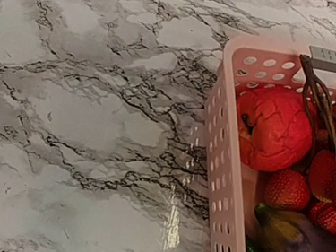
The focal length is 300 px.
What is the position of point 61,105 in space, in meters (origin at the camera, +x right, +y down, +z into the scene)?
(-0.087, -0.018, 0.238)

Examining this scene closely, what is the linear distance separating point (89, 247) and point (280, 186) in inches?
5.89

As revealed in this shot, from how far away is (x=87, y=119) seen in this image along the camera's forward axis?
237 mm

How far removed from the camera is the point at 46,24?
25.9cm

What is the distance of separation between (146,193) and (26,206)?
9.5cm

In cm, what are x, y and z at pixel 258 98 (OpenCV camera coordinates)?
(6.2, -2.0, 20.1)

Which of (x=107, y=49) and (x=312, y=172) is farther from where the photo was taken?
(x=107, y=49)

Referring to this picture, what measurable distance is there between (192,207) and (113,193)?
0.062 meters

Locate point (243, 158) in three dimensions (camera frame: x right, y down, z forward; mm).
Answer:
(56, 23, 217)

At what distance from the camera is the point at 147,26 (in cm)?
27.3

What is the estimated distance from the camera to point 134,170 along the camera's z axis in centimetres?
23.0

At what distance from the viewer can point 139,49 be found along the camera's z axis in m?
0.264

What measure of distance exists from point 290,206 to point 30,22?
277 millimetres

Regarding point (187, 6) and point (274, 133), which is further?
point (187, 6)

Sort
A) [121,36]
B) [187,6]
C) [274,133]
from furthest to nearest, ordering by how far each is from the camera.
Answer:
[187,6] > [121,36] > [274,133]

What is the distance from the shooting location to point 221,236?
7.29 inches

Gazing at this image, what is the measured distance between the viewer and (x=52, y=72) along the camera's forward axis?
0.246m

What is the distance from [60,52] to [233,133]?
0.569ft

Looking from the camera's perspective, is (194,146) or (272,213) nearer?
(272,213)

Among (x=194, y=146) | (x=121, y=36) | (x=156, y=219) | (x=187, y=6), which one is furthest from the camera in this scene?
(x=187, y=6)

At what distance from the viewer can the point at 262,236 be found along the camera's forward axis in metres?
0.197

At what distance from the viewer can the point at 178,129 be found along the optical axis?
0.246m

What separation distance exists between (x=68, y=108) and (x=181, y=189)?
112mm
